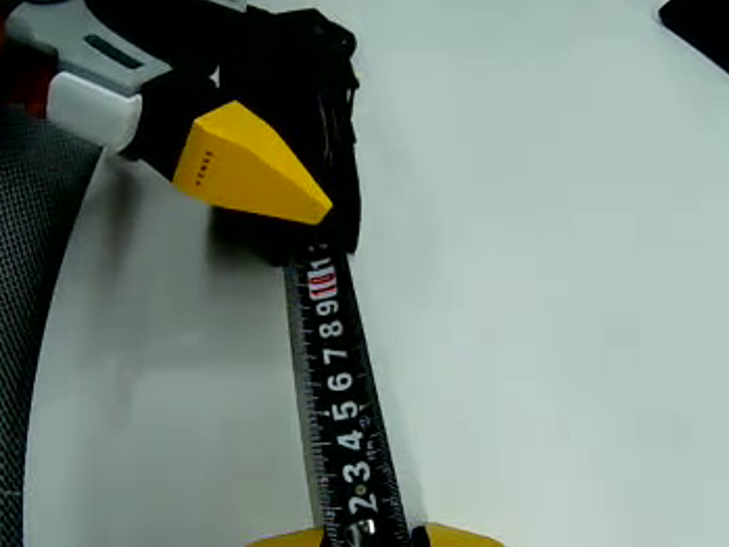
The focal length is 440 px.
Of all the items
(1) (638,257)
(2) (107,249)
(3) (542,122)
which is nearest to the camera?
(1) (638,257)

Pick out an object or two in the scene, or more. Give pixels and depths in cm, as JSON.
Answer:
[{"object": "case", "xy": [303, 90], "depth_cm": 14.9}, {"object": "blade", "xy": [339, 406], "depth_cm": 11.9}]

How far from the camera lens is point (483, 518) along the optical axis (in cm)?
11.9

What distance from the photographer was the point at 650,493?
0.115 meters

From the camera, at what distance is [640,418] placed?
0.431ft

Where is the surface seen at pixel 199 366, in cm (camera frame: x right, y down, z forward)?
(-6.3, 3.5, 15.7)

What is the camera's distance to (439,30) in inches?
11.74

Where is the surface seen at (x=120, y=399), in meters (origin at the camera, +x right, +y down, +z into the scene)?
(-0.097, 0.048, 0.151)

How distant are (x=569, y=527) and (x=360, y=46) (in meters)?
0.306

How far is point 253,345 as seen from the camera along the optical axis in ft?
0.527

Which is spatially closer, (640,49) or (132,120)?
(132,120)

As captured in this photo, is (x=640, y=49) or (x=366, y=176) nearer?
(x=366, y=176)

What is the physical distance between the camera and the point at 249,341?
16.2 cm

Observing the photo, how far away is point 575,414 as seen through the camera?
0.444 feet

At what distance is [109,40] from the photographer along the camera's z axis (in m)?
0.121

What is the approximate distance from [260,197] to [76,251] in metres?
0.137

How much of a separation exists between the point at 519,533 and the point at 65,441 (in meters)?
0.174

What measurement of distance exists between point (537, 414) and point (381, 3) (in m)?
0.358
